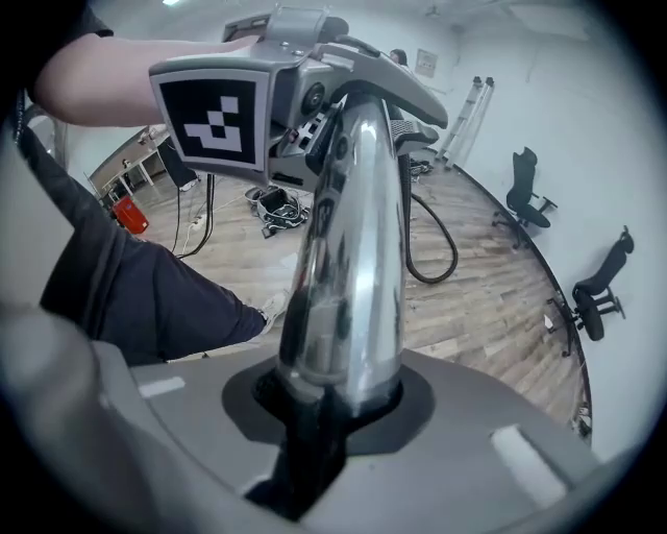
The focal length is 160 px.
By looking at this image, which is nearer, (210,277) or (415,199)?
(210,277)

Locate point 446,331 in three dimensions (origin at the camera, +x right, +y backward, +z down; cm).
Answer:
(70.6, -80.9, 44.0)

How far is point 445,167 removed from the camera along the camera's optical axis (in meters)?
2.474

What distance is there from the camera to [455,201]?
1.692 meters

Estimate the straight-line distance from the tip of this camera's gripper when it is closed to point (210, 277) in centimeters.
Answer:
127.8

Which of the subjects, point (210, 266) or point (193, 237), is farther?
point (193, 237)

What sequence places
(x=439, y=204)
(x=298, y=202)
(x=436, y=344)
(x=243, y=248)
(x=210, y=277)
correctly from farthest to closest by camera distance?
1. (x=439, y=204)
2. (x=298, y=202)
3. (x=243, y=248)
4. (x=210, y=277)
5. (x=436, y=344)

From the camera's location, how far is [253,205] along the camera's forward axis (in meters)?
1.484

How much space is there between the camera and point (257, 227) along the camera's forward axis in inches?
51.73

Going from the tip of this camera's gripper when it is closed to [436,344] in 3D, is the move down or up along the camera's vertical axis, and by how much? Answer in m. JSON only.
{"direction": "down", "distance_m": 0.443}

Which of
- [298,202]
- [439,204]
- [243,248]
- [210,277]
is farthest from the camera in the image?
[439,204]

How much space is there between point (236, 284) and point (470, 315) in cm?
164.2

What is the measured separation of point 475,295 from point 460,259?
34.3 cm

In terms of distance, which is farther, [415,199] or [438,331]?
[415,199]

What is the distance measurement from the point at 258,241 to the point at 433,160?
12.020 feet

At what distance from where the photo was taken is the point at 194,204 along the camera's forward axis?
159.3cm

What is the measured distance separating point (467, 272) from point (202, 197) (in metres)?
3.086

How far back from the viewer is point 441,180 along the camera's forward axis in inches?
80.03

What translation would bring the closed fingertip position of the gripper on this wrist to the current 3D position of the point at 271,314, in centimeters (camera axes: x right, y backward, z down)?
(-35.3, -75.2, 26.1)

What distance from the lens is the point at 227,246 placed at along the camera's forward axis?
46.51 inches

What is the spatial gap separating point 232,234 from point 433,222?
6.255 ft

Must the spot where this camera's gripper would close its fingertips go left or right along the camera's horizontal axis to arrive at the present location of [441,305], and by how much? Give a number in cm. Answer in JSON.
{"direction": "right", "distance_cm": 73.0}

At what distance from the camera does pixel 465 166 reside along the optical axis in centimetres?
224.7

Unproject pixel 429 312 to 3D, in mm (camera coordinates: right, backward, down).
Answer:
(617, -887, 330)

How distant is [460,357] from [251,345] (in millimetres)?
1221

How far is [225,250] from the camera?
3.787 feet

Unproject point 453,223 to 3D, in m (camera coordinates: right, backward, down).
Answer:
(1.285, -1.415, -0.393)
